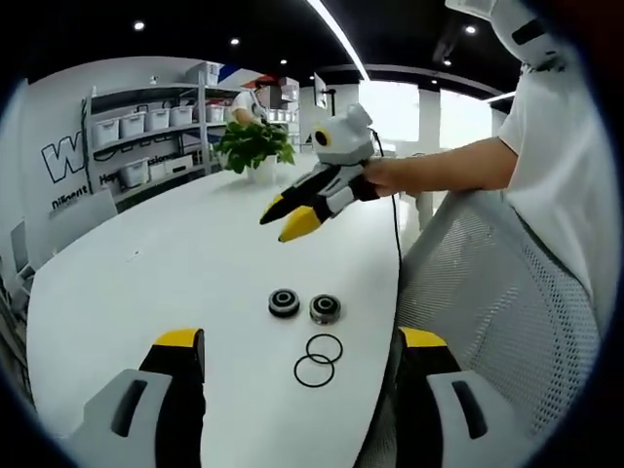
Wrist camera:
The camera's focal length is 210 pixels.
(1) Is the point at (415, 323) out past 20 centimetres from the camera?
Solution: Yep
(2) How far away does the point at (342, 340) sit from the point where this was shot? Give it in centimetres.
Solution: About 23.1 centimetres.
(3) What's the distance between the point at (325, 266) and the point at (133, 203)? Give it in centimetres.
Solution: They're about 255.5 centimetres apart.
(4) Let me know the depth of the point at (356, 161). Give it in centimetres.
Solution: Somewhere near 24.1 centimetres.
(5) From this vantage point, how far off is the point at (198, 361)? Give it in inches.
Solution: It's roughly 2.9 inches from the lens.
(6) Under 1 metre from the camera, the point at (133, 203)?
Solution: Nope
